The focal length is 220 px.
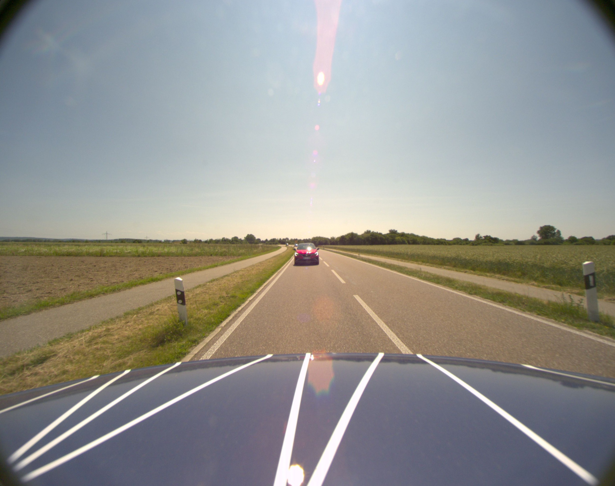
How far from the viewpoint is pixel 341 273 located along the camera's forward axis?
11458mm

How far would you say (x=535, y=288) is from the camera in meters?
9.90

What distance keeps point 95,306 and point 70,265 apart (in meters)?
19.7

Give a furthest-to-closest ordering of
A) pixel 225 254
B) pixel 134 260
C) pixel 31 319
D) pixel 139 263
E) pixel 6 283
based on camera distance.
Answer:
1. pixel 225 254
2. pixel 134 260
3. pixel 139 263
4. pixel 6 283
5. pixel 31 319

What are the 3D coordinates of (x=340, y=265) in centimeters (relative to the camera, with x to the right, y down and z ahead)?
(230, 143, 1567)

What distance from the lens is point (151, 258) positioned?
29.2 meters

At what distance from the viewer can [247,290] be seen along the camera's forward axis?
784 centimetres

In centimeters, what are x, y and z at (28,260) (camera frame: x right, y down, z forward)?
(-3145, 174, 2420)

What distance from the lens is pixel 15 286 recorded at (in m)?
10.7

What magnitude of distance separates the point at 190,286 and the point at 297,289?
5.75 m

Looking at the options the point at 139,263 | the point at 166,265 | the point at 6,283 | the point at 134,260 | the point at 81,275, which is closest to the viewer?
the point at 6,283

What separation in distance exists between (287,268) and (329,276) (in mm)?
4875

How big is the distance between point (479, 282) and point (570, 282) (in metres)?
3.19

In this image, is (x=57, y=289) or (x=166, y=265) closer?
(x=57, y=289)

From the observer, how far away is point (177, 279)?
40.5 feet

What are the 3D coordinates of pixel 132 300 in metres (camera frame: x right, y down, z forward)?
(-6.40, 1.99, 7.84)

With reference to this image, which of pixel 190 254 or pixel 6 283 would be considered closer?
pixel 6 283

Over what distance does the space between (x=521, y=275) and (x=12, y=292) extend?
973 inches

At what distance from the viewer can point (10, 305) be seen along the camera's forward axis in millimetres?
7688

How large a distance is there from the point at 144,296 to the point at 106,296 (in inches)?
52.1

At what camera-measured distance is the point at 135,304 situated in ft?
24.1

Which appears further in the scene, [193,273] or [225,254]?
[225,254]

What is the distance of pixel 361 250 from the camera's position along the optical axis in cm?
4346
